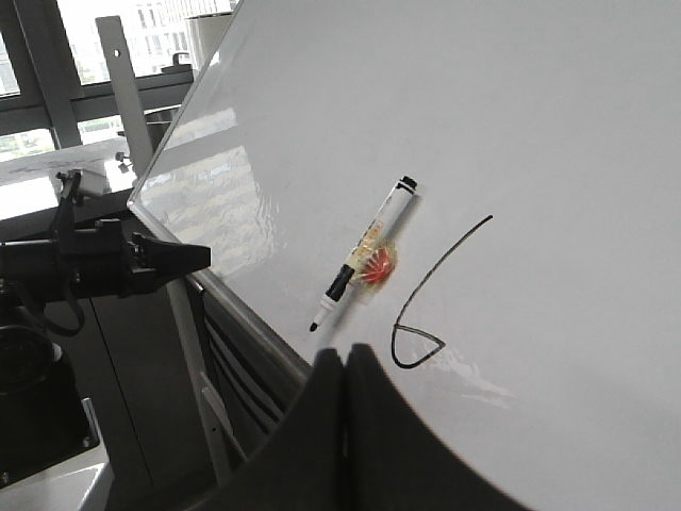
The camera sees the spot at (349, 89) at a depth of 53.1cm.
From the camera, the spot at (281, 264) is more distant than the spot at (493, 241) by 15.9cm.
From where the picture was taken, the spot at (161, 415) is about 123.7cm away.
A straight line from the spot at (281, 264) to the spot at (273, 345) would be 8.5cm long.
